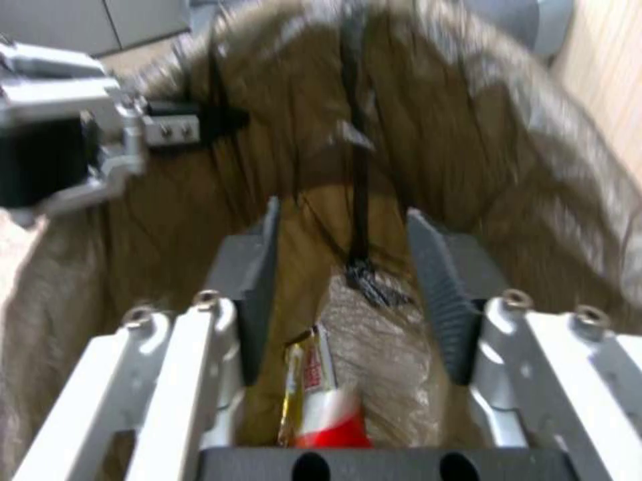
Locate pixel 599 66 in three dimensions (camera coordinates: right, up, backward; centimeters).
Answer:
(63.0, 29.6, -73.6)

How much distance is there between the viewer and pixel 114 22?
4.857 ft

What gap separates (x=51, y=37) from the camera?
141.8 cm

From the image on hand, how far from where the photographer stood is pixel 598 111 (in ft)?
2.493

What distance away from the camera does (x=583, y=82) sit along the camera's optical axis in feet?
2.534

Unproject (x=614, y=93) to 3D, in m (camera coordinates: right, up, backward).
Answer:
(0.652, 0.245, -0.722)

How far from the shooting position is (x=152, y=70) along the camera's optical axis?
16.7 cm

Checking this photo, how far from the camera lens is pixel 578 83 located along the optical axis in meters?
0.781

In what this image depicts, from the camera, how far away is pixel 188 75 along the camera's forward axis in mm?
169

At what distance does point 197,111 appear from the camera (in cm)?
18.0

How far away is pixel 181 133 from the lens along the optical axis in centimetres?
18.2

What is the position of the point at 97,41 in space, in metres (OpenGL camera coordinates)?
(-1.031, 0.686, -1.493)
